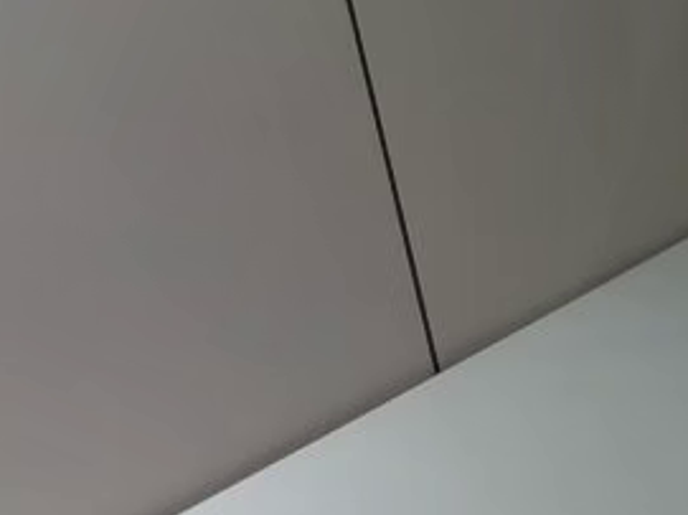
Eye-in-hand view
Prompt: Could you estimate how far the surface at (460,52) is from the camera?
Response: about 64.7 centimetres

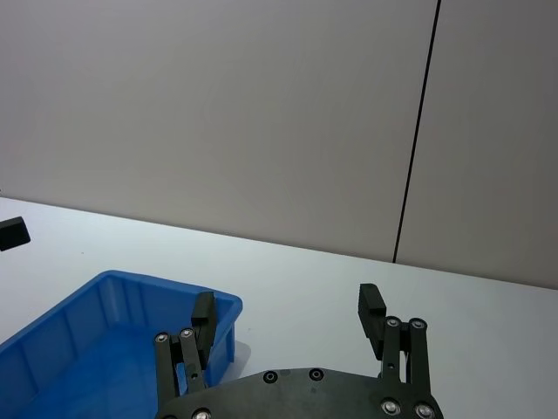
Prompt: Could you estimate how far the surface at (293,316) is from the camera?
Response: about 44.3 centimetres

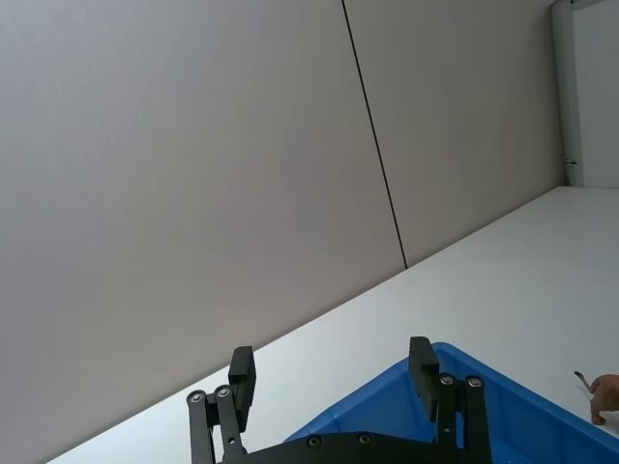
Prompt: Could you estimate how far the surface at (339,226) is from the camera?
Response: about 58.7 centimetres

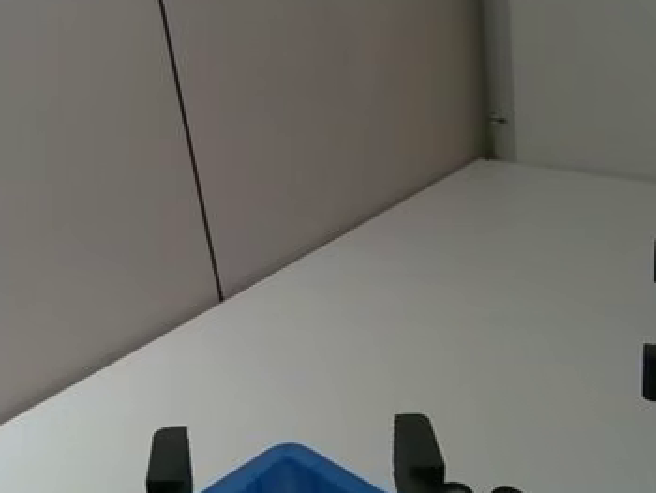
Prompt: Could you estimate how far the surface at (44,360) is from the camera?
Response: about 54.3 centimetres

